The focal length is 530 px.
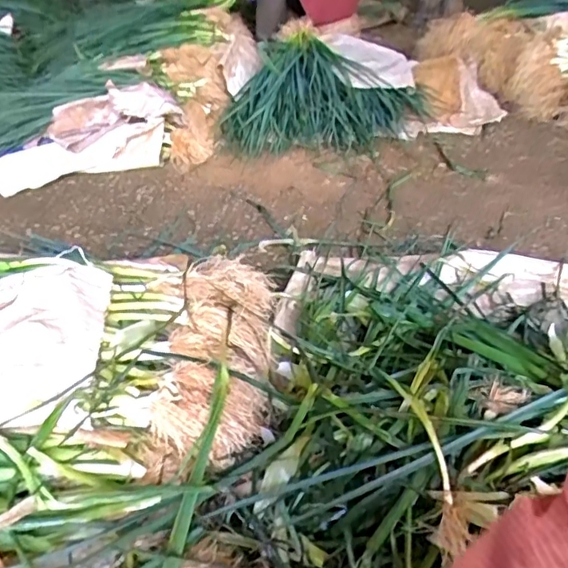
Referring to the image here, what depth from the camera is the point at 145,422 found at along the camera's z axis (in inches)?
24.97

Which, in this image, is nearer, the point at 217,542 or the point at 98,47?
the point at 217,542

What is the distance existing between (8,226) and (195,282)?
0.885 meters

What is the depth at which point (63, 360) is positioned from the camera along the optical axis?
646 mm

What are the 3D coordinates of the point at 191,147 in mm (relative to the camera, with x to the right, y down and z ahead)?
(-282, -415, 1612)

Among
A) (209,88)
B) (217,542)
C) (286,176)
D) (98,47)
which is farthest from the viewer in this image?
(98,47)

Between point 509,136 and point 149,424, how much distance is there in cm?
160.2

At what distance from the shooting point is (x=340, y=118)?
1.663 meters

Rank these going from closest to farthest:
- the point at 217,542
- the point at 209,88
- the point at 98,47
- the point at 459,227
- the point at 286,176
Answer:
the point at 217,542, the point at 459,227, the point at 286,176, the point at 209,88, the point at 98,47

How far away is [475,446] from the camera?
2.192 ft

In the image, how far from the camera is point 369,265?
114.2cm

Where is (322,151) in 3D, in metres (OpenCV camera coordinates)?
(0.118, -0.406, 1.625)

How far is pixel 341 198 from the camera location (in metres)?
1.398

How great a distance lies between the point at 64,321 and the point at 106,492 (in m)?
0.221

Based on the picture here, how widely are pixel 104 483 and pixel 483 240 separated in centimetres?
101.5

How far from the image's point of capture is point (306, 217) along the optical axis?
1331 millimetres

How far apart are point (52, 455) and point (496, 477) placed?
1.699ft

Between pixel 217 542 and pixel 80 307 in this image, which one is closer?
pixel 217 542

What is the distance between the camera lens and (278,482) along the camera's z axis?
62.0cm

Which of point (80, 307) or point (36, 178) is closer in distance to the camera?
point (80, 307)

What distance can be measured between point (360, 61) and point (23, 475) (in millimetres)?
1689

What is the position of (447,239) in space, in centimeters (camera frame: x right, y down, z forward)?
(38.8, -10.5, 126.3)

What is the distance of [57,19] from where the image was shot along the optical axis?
241.1 centimetres
